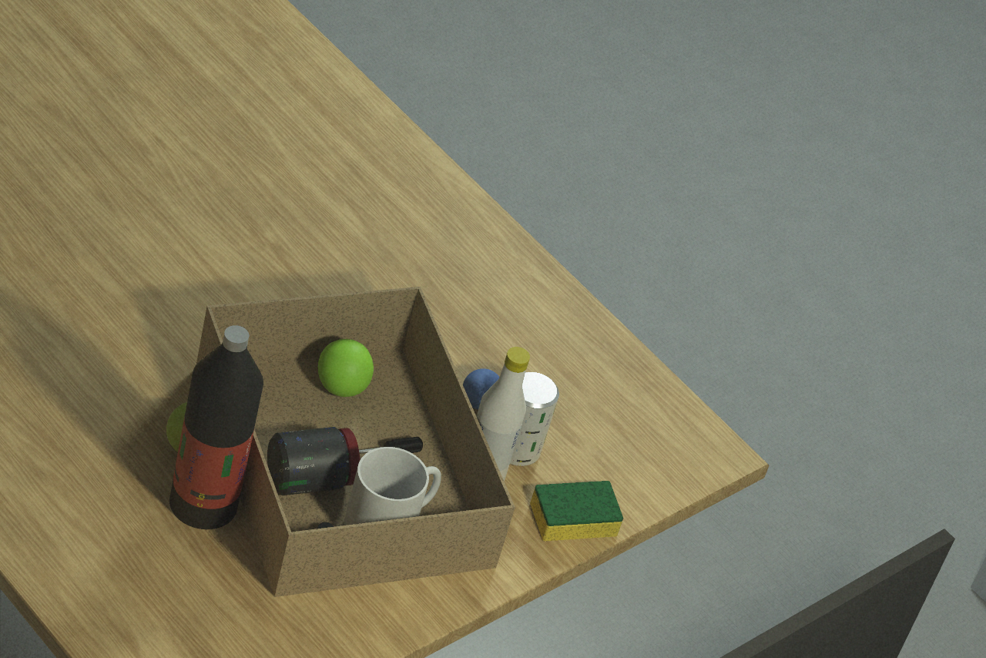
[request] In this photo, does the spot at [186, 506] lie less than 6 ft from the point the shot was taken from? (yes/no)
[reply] No.
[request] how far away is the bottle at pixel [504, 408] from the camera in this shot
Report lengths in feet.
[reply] 11.6 ft.
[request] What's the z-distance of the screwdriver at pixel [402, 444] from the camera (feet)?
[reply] 12.0 ft.
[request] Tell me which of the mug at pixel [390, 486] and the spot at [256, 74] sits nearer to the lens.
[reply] The mug at pixel [390, 486].
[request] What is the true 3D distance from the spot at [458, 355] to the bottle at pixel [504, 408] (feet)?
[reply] 1.0 ft.
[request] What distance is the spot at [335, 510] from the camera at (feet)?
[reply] 11.7 ft.
